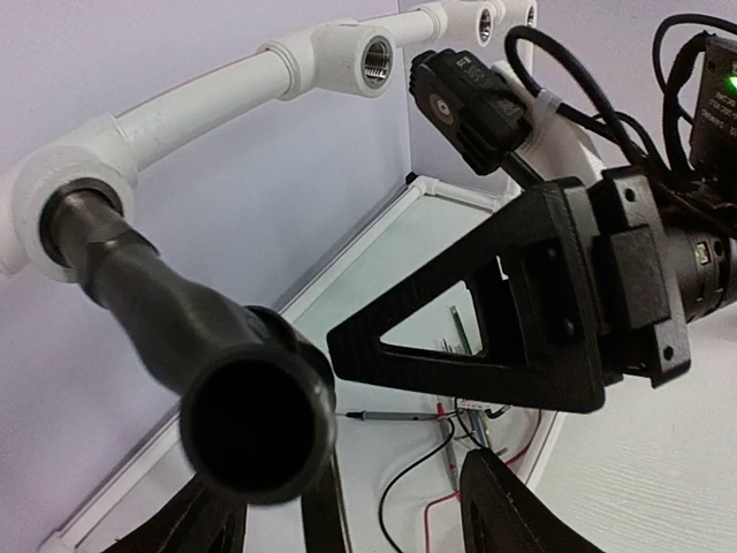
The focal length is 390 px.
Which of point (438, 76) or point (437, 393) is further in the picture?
point (438, 76)

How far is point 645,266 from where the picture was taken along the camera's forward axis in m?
0.089

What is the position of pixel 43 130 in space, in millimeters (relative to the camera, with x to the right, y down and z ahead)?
(-272, -120, 248)

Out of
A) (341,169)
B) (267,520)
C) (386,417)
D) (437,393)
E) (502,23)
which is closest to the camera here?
(437,393)

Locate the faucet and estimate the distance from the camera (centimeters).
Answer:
(173, 312), 6.0 centimeters

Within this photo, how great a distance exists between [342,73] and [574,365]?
0.523 feet

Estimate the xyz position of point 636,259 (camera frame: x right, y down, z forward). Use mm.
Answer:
(77, -3, 90)

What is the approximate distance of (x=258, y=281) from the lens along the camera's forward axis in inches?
21.83

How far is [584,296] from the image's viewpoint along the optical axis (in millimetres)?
95

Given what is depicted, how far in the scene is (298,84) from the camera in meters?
0.176

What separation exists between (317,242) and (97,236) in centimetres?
57.2

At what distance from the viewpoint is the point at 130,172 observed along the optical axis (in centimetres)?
11.8

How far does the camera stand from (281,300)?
0.607 m

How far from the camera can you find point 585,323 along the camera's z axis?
0.095 metres

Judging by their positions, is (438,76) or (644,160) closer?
(644,160)

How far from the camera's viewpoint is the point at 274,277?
581 mm

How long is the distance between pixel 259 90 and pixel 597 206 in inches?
5.68

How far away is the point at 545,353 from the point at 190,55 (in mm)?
420
